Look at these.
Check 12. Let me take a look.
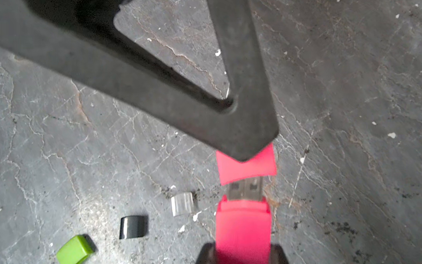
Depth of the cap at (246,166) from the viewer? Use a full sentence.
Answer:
Measured from the camera, the cap at (246,166) is 3.2 inches away.
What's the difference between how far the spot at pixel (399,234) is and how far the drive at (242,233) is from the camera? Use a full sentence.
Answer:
How much farther the spot at pixel (399,234) is than the drive at (242,233) from the camera: 3.8 inches.
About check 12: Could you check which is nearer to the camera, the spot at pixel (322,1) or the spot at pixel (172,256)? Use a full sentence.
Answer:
Checking the spot at pixel (322,1) against the spot at pixel (172,256), the one with less depth is the spot at pixel (172,256).
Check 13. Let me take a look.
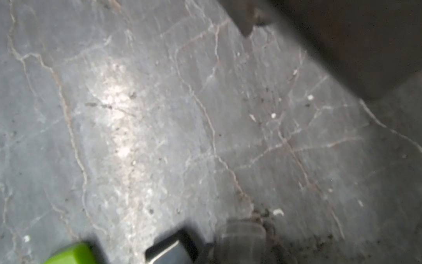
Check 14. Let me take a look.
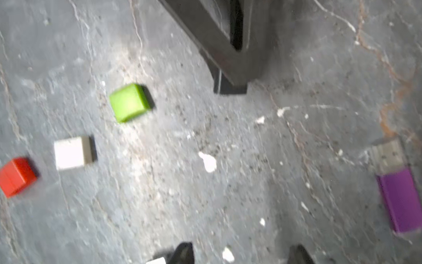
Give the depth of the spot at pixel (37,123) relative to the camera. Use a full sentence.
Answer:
Looking through the camera, the spot at pixel (37,123) is about 7.1 inches away.
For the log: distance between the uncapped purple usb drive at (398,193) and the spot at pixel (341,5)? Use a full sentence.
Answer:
Measured in 3D, the distance from the uncapped purple usb drive at (398,193) to the spot at pixel (341,5) is 4.1 inches.
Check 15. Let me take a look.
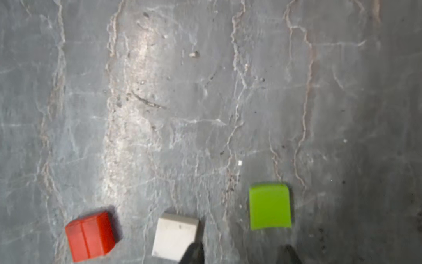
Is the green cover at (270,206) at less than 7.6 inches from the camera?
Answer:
yes
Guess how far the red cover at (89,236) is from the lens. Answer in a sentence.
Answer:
The distance from the camera to the red cover at (89,236) comes out to 5.1 inches.
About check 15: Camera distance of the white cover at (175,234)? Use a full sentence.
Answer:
The white cover at (175,234) lies at roughly 4.9 inches from the camera.
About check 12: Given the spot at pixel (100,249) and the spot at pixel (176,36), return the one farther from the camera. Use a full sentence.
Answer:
Between the spot at pixel (100,249) and the spot at pixel (176,36), the greater distance from the camera belongs to the spot at pixel (176,36).
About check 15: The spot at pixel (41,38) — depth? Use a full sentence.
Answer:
Judging by eye, the spot at pixel (41,38) is 5.2 inches from the camera.
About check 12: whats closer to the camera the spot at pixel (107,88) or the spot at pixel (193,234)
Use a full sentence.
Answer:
Between the spot at pixel (107,88) and the spot at pixel (193,234), the one more in the foreground is the spot at pixel (107,88).
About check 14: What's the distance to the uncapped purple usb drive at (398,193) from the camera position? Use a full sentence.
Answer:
The distance between the lens and the uncapped purple usb drive at (398,193) is 5.2 inches.
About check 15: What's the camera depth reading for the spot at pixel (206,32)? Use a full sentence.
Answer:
The spot at pixel (206,32) appears at a camera distance of 4.8 inches.
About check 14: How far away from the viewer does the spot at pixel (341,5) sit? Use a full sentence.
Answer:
From the lens, the spot at pixel (341,5) is about 5.5 inches away.
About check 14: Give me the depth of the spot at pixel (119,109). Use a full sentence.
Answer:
The camera sees the spot at pixel (119,109) at a depth of 6.4 inches.
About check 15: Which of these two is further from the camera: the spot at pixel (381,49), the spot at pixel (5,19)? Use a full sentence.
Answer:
Of the spot at pixel (381,49) and the spot at pixel (5,19), the more distant from the viewpoint is the spot at pixel (5,19).
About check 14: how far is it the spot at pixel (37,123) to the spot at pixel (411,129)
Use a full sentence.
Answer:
The 3D distance between the spot at pixel (37,123) and the spot at pixel (411,129) comes to 8.9 inches.
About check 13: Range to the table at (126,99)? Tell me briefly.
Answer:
The table at (126,99) sits 4.0 inches from the camera.
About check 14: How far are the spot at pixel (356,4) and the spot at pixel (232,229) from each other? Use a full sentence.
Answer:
The direct distance between the spot at pixel (356,4) and the spot at pixel (232,229) works out to 5.6 inches.
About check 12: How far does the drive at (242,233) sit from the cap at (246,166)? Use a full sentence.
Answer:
From the cap at (246,166) to the drive at (242,233) it is 0.9 inches.
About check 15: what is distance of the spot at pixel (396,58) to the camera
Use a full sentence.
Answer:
The photo places the spot at pixel (396,58) at a depth of 4.3 inches.
